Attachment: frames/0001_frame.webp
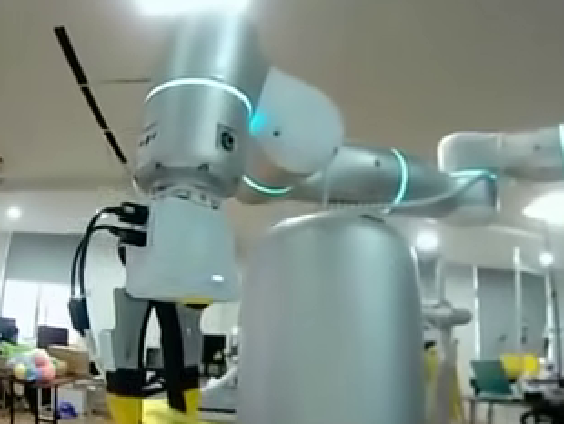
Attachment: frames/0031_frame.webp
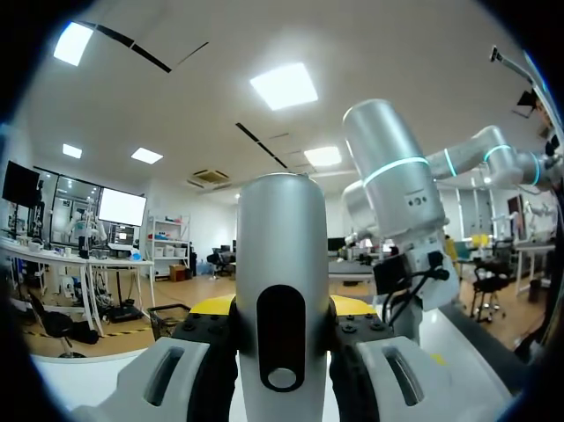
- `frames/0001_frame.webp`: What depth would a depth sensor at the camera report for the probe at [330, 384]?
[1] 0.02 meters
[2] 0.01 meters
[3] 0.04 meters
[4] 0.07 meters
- 4
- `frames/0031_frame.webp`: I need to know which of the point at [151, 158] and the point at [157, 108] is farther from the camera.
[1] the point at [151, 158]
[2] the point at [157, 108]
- 1
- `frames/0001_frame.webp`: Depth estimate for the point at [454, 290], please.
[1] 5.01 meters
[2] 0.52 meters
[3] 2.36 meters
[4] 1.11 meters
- 1
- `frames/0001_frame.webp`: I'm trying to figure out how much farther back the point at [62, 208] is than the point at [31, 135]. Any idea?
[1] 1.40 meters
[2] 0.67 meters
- 1
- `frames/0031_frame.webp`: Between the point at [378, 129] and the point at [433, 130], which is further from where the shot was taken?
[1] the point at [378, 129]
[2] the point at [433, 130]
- 2
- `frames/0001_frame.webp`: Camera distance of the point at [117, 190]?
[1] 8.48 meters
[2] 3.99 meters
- 2
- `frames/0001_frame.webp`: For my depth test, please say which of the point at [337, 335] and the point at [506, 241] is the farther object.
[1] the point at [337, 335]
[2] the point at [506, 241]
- 2
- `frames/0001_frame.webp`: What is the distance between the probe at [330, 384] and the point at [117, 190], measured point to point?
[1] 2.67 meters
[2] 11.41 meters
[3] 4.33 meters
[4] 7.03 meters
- 3
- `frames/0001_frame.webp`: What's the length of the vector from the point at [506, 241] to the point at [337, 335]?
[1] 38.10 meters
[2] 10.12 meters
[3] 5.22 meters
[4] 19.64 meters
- 3
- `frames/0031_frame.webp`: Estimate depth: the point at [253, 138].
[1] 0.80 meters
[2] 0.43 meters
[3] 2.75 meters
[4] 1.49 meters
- 3
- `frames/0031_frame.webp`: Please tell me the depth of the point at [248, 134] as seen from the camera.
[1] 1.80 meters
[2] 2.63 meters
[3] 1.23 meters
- 2
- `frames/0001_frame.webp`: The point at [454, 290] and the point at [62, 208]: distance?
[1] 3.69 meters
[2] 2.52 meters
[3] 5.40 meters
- 3
